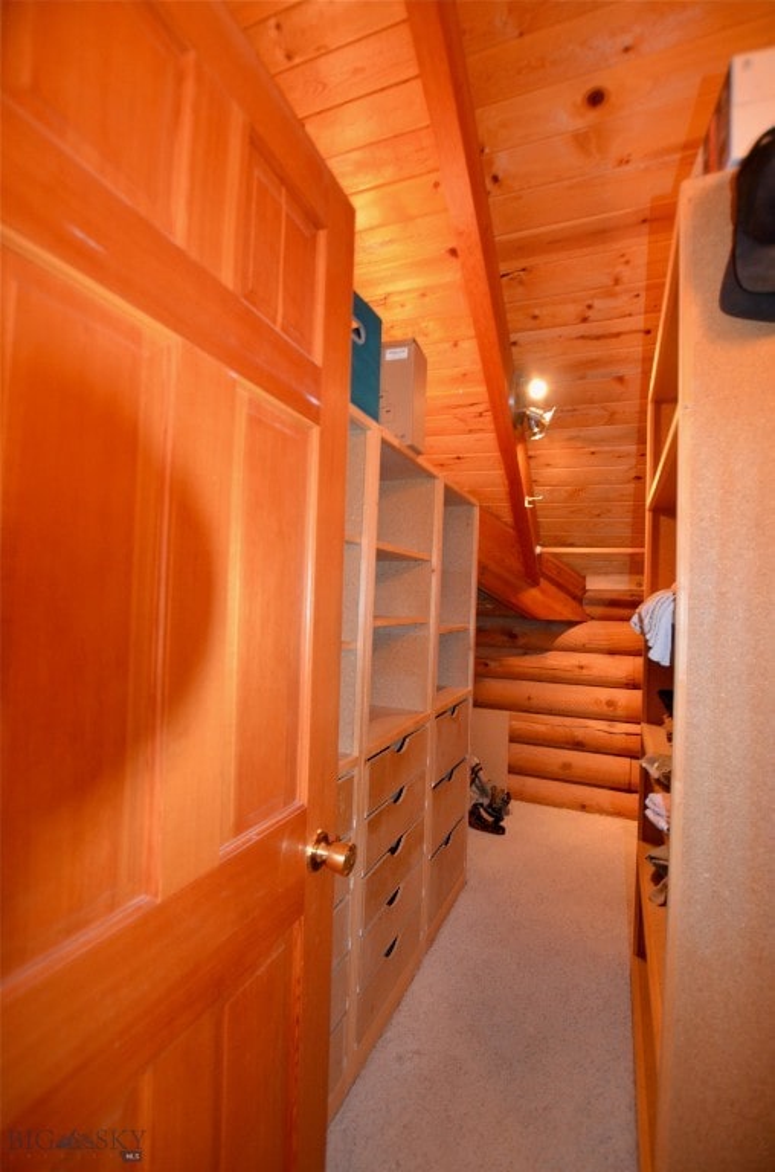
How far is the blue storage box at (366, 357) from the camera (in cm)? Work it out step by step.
Opposite edges: (367, 303), (364, 414)
Physical size ≈ 34.1 cm
Size in the image = √((367 - 364)² + (414 - 303)²) = 111 px
Focal length ≈ 510 px
Depth = focal length × physical size / size in the image = 510 × 34.1 / 111 = 156.7 cm
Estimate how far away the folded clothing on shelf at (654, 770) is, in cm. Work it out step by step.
Opposite edges: (664, 754), (664, 790)
Physical size ≈ 10.3 cm
Size in the image = 790 - 754 = 36 px
Depth = focal length × physical size / size in the image = 510 × 10.3 / 36 = 145.9 cm
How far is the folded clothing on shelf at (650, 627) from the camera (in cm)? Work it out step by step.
Opposite edges: (670, 588), (666, 668)
Physical size ≈ 22.0 cm
Size in the image = √((670 - 666)² + (668 - 588)²) = 80 px
Depth = focal length × physical size / size in the image = 510 × 22.0 / 80 = 140.2 cm
